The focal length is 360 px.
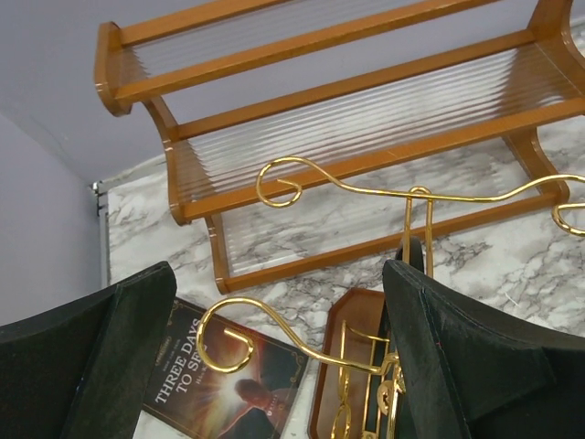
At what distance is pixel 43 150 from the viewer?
0.576 metres

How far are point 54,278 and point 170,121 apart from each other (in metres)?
0.281

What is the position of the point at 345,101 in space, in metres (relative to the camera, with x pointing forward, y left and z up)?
(0.461, -0.063, 0.158)

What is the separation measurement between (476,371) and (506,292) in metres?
0.452

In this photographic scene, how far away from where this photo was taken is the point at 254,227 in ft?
1.842

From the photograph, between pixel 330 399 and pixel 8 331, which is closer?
pixel 8 331

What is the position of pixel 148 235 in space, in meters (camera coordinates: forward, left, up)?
(0.586, 0.242, -0.018)

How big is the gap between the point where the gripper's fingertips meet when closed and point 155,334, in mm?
52

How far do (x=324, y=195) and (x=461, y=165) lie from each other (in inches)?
8.57

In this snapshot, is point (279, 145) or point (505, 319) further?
point (279, 145)

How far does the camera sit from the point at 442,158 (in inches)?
22.34

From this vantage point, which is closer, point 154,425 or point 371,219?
point 154,425

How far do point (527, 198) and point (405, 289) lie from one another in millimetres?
463

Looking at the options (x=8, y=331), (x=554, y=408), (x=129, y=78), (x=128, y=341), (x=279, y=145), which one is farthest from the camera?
(x=279, y=145)

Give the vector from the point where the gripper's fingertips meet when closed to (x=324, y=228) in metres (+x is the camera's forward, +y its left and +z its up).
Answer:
(0.393, -0.050, 0.013)

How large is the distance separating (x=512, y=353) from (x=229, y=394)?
1.444 feet

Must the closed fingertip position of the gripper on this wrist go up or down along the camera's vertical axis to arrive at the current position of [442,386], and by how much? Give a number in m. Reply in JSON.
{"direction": "down", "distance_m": 0.024}

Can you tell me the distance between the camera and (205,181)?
1.426ft

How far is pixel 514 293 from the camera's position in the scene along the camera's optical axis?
1.502 feet

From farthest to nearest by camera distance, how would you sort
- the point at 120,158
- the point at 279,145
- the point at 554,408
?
1. the point at 120,158
2. the point at 279,145
3. the point at 554,408

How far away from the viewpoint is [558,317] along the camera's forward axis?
436mm

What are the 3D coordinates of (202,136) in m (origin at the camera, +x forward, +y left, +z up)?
(0.464, 0.121, 0.113)

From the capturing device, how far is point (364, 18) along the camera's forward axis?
301 millimetres

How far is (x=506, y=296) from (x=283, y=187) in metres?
0.320

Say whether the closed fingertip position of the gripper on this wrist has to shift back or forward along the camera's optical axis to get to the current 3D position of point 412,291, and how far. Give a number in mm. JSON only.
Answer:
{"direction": "back", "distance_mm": 33}

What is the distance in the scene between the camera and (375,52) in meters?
0.614

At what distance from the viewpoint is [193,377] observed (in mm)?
460
